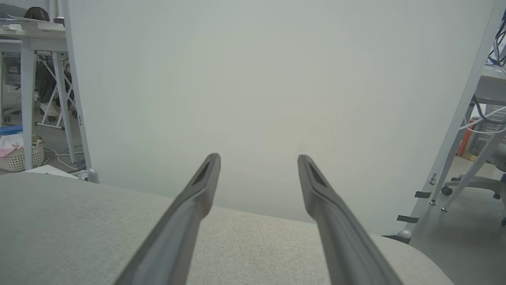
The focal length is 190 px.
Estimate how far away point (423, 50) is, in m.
0.461
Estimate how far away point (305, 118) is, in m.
0.564
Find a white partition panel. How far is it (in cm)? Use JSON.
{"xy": [256, 79], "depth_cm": 55.6}
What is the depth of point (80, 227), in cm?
33.1
